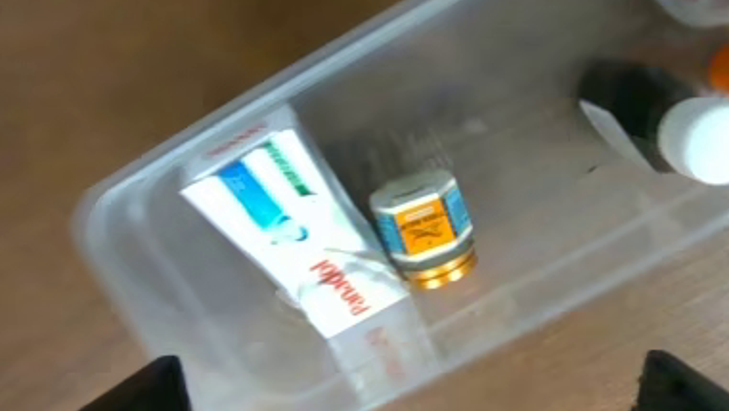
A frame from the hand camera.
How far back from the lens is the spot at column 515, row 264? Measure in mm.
345 millimeters
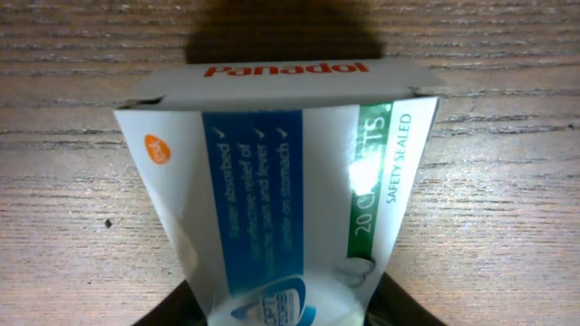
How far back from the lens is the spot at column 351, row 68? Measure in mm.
62 millimeters
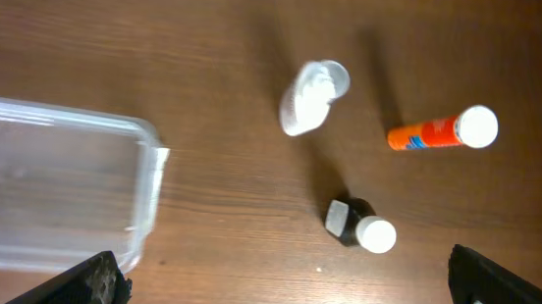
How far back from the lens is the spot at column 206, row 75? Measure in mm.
372 millimeters
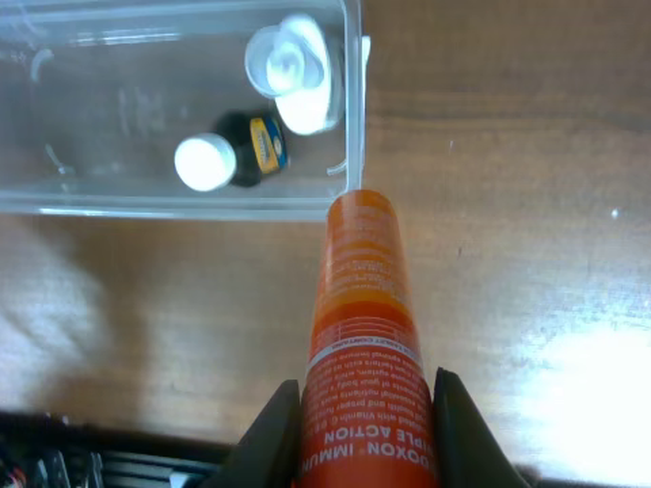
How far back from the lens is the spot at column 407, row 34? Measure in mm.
313 millimeters
